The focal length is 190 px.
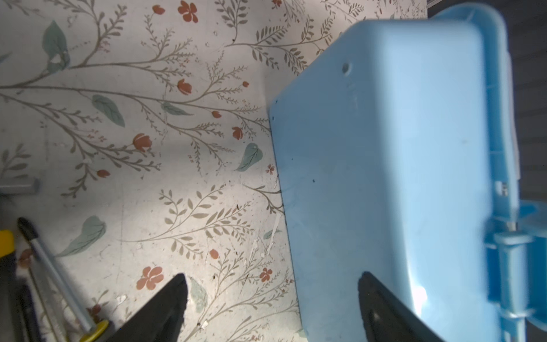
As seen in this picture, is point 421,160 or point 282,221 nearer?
point 421,160

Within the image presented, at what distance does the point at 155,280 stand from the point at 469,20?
248 millimetres

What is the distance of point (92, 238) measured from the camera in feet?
0.414

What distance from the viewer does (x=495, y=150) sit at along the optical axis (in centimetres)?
10.6

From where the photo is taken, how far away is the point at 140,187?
0.467ft

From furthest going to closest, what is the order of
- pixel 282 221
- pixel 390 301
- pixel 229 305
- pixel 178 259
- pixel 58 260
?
pixel 282 221 → pixel 229 305 → pixel 178 259 → pixel 58 260 → pixel 390 301

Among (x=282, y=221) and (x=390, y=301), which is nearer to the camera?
(x=390, y=301)

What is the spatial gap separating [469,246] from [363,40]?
119 millimetres

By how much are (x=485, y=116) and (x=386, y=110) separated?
6.2 cm

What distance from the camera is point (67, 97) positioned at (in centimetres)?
12.2

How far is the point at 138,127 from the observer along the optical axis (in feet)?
0.468

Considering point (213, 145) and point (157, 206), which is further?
point (213, 145)

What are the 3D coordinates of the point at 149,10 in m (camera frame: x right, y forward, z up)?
(-0.094, 0.149, 0.114)

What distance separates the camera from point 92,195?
0.417 feet

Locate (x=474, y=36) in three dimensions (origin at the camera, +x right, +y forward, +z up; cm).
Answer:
(10.3, 10.1, 6.4)

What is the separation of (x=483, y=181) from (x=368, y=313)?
0.095 metres

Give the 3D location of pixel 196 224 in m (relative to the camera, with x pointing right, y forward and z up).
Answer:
(-0.065, 0.164, -0.042)

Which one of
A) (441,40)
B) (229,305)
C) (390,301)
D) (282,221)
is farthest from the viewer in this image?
(282,221)

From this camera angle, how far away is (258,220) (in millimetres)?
199

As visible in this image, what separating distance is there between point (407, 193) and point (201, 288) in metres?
0.166

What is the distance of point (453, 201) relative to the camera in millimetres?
104

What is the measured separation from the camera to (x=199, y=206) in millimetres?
166

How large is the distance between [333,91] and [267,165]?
0.103 m
